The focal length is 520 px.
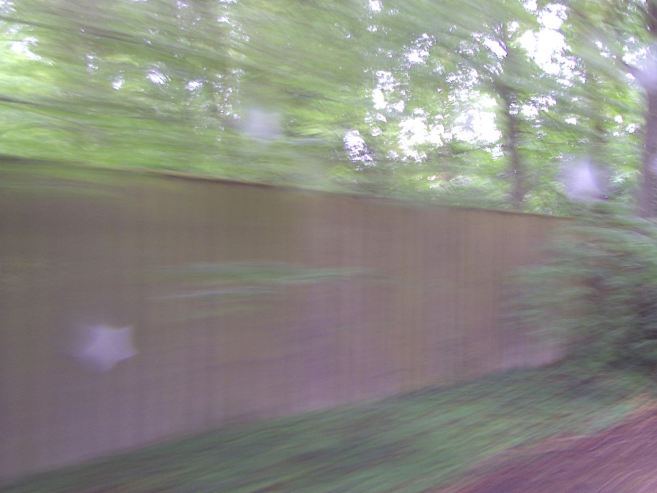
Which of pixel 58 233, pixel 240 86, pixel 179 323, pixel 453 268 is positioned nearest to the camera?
pixel 240 86

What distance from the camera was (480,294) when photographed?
19.6 ft

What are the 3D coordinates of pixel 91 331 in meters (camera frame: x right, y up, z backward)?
(-1.58, -0.55, -3.67)

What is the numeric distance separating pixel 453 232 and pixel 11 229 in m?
4.08

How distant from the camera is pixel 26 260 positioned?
136 inches

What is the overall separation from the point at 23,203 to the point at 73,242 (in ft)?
1.21

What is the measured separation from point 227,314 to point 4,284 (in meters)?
1.34

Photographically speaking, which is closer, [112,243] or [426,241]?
[112,243]

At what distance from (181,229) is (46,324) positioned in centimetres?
106

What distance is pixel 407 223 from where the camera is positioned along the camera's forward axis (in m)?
5.31

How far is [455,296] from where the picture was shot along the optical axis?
5729 mm

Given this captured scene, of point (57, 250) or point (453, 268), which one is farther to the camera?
point (453, 268)

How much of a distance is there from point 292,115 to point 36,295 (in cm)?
197

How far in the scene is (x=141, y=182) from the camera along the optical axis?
12.7 feet

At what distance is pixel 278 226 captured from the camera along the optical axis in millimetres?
4511

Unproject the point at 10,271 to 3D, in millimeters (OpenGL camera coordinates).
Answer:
(-1956, -154, -3438)

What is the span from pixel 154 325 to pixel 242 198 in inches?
45.5

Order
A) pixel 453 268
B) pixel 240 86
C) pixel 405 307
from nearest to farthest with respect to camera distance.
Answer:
pixel 240 86 < pixel 405 307 < pixel 453 268

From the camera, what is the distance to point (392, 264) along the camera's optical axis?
17.1 feet

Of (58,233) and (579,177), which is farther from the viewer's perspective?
(579,177)

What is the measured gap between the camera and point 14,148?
114 inches

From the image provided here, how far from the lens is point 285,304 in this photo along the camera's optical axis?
4555 millimetres

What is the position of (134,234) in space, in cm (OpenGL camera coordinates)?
(-136, 8, -383)
